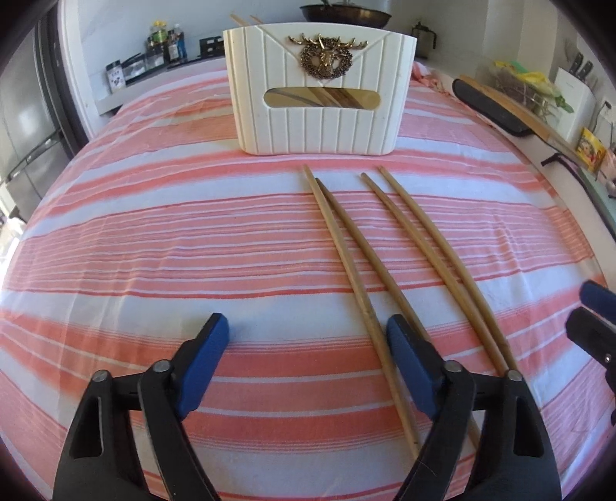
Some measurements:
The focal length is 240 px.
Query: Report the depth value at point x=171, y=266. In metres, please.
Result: 0.137
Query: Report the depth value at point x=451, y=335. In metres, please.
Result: 0.112
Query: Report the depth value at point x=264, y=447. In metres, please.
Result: 0.081
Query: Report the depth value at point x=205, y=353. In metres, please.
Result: 0.084
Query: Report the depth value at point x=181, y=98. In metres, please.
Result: 0.360
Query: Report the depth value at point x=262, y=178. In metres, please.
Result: 0.185
